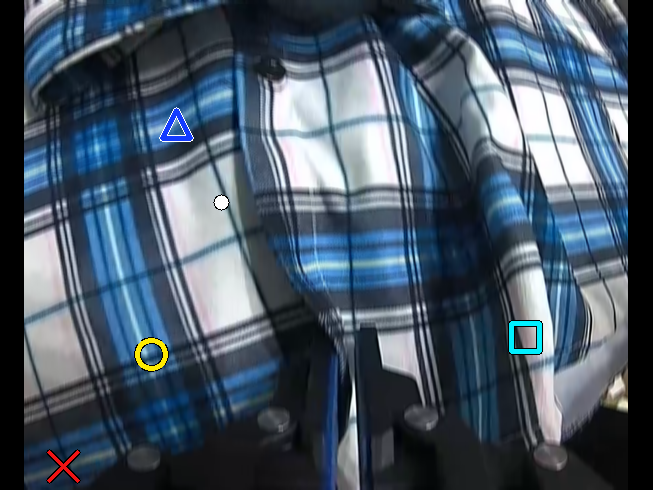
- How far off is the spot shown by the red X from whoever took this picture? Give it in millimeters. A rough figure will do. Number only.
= 90
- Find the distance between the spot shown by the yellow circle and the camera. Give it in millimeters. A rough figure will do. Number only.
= 110
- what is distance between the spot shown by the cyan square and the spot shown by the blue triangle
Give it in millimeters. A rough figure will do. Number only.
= 128
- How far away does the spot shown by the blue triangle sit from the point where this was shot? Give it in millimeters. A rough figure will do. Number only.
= 129
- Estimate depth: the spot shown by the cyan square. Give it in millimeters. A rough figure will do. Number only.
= 108
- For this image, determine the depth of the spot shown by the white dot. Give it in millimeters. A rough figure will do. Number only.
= 123
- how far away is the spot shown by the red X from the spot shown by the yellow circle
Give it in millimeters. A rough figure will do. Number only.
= 46
